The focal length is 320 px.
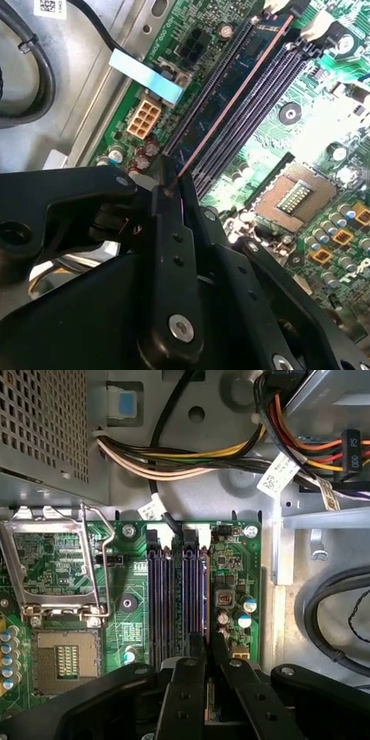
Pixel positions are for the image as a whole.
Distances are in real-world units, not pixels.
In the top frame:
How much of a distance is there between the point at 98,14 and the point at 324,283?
8.96 inches

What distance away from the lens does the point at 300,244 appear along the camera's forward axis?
0.22 meters

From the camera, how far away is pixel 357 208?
203 mm

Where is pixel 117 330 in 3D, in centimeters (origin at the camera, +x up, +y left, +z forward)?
(-3.0, 1.4, 6.3)

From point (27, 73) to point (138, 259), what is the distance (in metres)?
0.13

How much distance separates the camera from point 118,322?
6.5 cm

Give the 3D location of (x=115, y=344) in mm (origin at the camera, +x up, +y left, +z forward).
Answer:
(-32, 14, 61)

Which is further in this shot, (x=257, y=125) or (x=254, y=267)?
(x=257, y=125)

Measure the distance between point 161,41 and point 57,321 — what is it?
0.431 ft

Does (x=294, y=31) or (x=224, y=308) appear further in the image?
(x=294, y=31)

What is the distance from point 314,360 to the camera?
84mm

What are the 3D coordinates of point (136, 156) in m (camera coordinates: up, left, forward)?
(0.015, 0.025, 0.163)

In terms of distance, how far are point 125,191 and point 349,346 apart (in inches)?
3.14

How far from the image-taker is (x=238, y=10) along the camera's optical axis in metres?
0.14

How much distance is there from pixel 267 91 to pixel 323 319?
0.11 m

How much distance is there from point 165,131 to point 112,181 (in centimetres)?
6.7

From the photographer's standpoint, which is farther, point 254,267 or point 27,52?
point 27,52

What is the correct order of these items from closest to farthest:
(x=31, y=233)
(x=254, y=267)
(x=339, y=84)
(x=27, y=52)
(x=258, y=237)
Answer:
(x=31, y=233) → (x=254, y=267) → (x=27, y=52) → (x=339, y=84) → (x=258, y=237)

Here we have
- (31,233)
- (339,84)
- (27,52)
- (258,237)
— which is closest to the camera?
(31,233)

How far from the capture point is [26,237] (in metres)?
0.07

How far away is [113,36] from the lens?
6.14 inches

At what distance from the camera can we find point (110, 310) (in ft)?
0.22

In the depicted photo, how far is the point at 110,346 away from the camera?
2.35 inches
